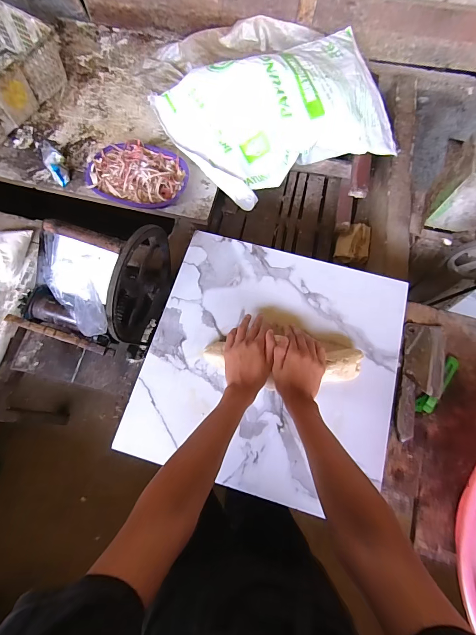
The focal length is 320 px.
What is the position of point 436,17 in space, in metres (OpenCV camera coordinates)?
(0.707, -1.066, 1.133)

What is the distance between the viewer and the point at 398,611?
276mm

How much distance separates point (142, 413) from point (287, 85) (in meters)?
0.954

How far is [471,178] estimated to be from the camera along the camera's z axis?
30.49 inches

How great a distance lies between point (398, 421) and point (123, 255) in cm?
60.4

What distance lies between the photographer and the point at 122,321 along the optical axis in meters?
0.673

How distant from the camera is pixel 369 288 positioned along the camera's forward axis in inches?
27.94

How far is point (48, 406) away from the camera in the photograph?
52.89 inches

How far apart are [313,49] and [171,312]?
1.008 metres

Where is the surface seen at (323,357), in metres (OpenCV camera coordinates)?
(0.158, 0.074, 0.591)

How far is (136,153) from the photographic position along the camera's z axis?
98.1 centimetres

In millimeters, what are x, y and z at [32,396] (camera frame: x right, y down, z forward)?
(-848, 325, 1312)

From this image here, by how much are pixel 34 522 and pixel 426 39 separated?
239.0 cm

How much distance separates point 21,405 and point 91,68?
134.1 centimetres

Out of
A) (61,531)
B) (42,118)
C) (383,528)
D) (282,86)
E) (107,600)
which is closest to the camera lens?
(107,600)

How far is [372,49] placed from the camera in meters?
1.247

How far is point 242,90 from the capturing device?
928 mm

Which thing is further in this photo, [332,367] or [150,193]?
[150,193]

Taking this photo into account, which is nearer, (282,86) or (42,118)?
(282,86)

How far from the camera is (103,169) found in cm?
95.7

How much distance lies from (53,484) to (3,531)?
0.711ft

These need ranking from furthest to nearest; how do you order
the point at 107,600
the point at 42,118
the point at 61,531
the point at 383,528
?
the point at 61,531
the point at 42,118
the point at 383,528
the point at 107,600

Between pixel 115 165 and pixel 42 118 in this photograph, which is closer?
pixel 115 165
